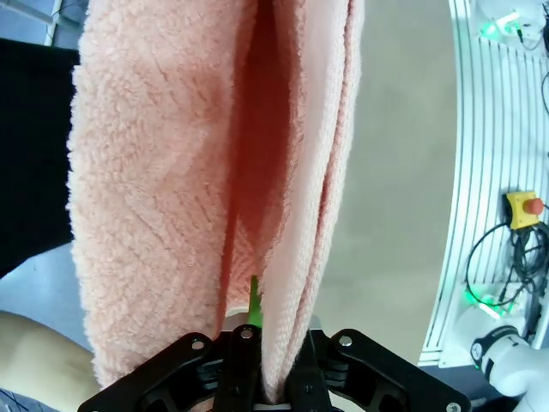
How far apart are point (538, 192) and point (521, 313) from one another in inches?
12.18

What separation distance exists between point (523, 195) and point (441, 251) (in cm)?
29.2

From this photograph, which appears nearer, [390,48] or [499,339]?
[390,48]

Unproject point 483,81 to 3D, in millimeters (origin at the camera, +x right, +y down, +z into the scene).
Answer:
(481, -295, 556)

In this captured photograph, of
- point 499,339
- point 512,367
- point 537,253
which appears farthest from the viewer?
point 537,253

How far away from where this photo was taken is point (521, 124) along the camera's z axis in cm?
56.0

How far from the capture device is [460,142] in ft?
1.92

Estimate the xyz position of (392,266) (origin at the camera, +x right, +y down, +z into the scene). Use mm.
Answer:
(203, 95, 501)

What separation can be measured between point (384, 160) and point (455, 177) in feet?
0.83

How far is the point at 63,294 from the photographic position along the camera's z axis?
159.0cm

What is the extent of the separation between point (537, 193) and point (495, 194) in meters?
0.15

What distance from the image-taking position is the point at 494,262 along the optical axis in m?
0.62

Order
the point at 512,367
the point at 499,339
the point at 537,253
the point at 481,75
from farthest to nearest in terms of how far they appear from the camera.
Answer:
the point at 537,253
the point at 481,75
the point at 499,339
the point at 512,367

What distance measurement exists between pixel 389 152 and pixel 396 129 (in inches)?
1.60

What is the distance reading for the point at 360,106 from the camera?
1.524 ft

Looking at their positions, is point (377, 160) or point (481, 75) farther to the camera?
point (481, 75)

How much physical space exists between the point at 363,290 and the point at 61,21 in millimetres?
2073

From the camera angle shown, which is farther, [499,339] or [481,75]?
[481,75]

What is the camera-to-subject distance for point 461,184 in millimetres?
600

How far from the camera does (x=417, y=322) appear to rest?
1.686 feet

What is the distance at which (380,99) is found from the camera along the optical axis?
0.46 metres

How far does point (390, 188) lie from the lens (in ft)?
1.58

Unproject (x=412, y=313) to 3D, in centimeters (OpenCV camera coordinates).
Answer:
(25.4, 18.9, 51.2)
